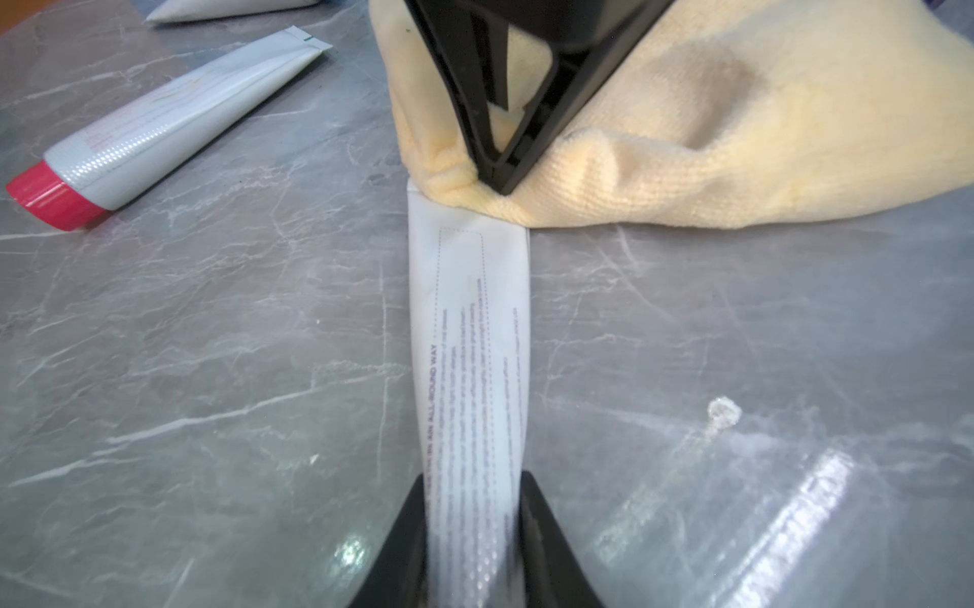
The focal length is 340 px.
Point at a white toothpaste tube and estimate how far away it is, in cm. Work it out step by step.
Pixel: (468, 341)
Endpoints: (415, 394), (528, 392)
Apparent size = √((528 − 415)² + (394 − 392)²) = 113 px
Real size ≈ 3.5 cm
Depth = focal length × real size ÷ apparent size = 340 × 3.5 ÷ 113 = 10.5 cm
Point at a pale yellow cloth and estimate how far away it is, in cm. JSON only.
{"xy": [684, 157], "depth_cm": 10.3}
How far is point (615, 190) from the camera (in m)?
0.110
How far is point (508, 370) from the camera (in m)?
0.105
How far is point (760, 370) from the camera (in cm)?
10.1
